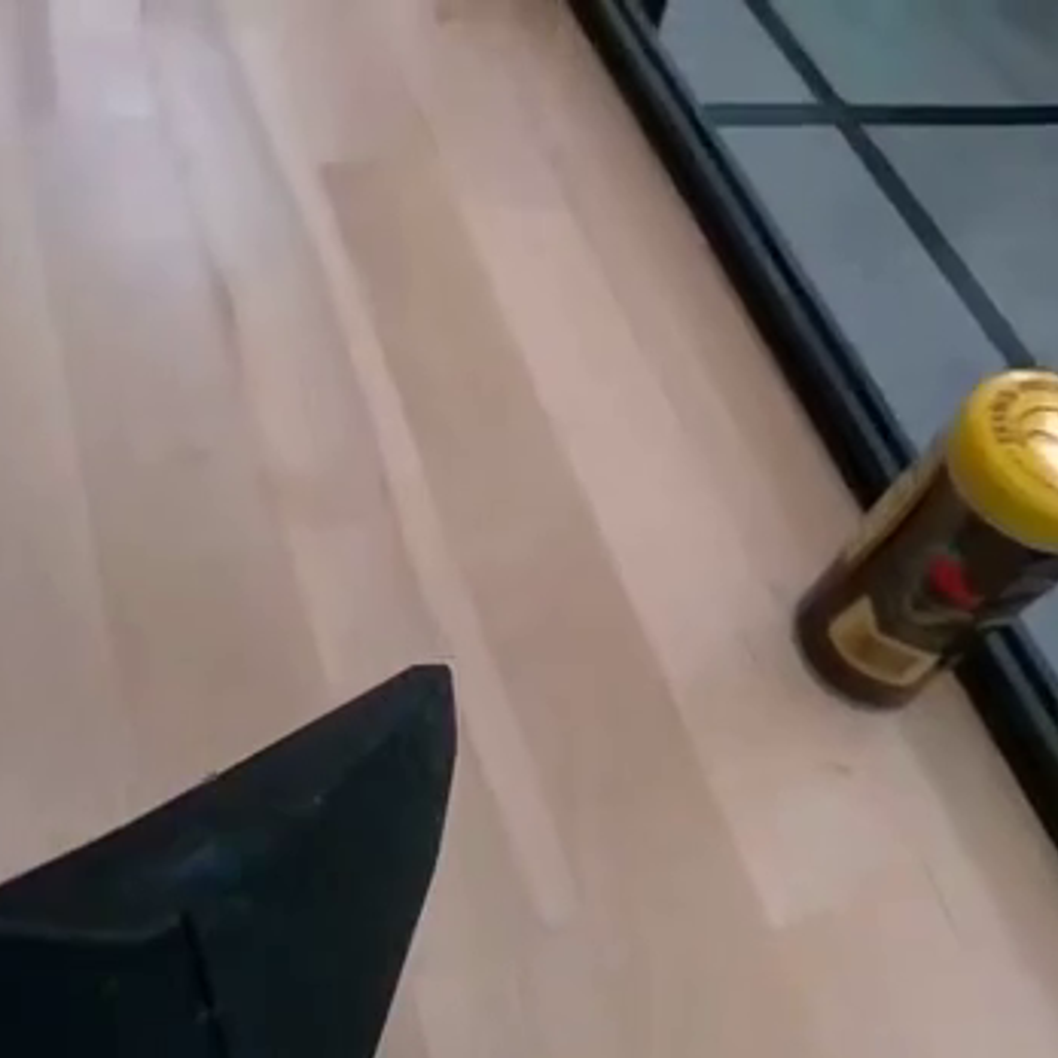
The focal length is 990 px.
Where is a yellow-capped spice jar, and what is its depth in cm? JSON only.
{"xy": [1025, 489], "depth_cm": 23.0}
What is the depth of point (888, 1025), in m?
0.263
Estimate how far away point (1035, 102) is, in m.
2.398
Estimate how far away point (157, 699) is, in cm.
25.1
